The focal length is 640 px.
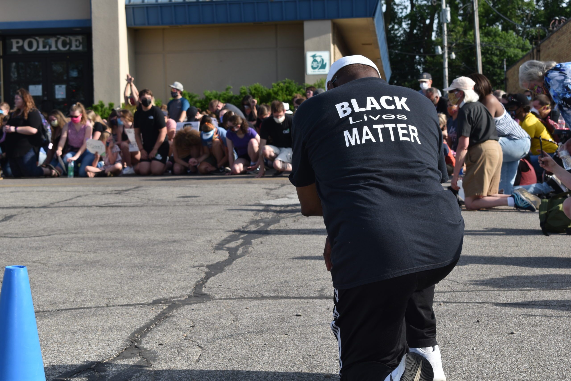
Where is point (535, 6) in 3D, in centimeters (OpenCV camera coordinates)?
(2573, -1886, 6538)

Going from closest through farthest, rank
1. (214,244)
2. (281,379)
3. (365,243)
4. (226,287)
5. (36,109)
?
(365,243) < (281,379) < (226,287) < (214,244) < (36,109)

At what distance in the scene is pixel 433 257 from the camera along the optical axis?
235cm

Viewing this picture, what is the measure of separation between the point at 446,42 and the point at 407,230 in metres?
39.3

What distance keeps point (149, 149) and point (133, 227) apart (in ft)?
24.0

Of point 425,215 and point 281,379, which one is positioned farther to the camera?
point 281,379

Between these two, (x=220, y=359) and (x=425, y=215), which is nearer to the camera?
(x=425, y=215)

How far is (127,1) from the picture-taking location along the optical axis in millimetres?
20859

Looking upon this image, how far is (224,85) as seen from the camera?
2172 cm

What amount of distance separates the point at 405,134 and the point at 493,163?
581cm

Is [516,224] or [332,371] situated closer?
[332,371]

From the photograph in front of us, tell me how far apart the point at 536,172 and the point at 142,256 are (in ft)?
22.0

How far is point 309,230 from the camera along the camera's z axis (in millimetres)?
7086

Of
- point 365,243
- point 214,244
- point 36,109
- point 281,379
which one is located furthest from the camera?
point 36,109

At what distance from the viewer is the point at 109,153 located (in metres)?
14.6

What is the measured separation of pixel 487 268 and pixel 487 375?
2271mm

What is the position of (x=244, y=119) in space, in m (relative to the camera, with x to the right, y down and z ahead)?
(-0.89, -1.53, 13.71)

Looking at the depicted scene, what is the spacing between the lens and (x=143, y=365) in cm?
322

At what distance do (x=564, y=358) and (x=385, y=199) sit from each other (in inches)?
61.3

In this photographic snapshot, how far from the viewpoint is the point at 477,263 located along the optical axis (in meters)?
5.34

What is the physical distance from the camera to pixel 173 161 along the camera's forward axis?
14602mm

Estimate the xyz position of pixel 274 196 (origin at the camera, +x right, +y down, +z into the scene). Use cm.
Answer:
(-18, 10, 989)

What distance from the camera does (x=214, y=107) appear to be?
16062mm
